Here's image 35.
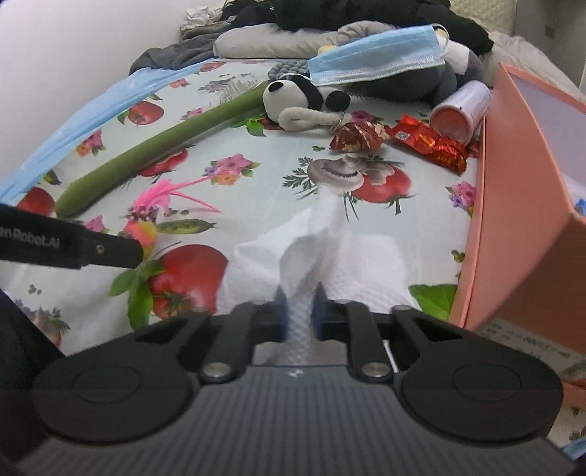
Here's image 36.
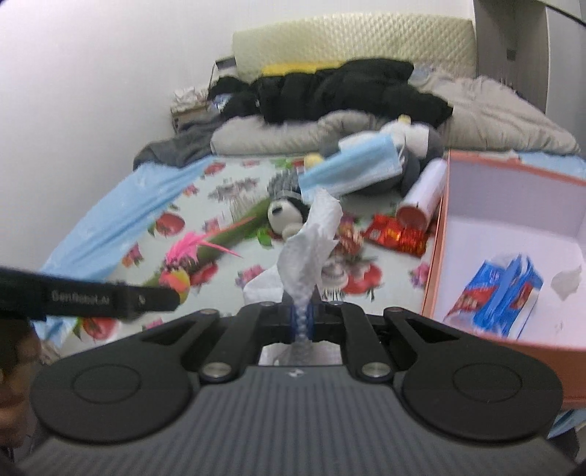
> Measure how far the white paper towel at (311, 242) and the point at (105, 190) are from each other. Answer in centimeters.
160
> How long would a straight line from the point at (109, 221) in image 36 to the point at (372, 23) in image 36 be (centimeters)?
195
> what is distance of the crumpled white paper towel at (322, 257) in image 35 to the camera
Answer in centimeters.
14
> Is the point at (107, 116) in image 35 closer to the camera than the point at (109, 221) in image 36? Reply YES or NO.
YES
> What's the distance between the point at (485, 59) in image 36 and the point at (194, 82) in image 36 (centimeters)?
228
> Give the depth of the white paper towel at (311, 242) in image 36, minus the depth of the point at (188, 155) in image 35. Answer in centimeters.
-17
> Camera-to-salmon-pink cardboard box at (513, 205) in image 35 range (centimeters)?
11
